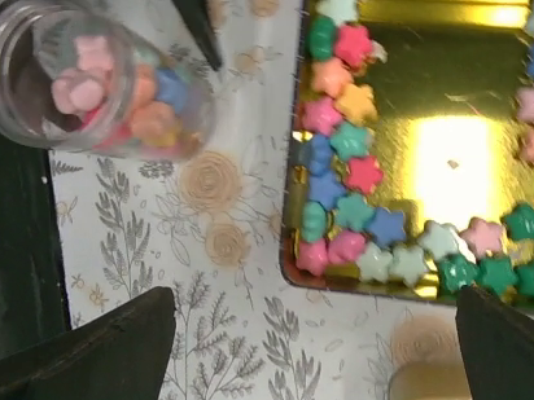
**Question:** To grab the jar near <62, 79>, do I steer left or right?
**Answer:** left

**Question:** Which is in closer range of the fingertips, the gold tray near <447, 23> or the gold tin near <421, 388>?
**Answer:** the gold tin

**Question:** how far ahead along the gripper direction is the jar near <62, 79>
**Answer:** about 11.7cm

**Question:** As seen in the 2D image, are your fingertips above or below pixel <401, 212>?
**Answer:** below

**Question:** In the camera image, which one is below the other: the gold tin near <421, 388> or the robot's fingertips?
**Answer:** the gold tin near <421, 388>

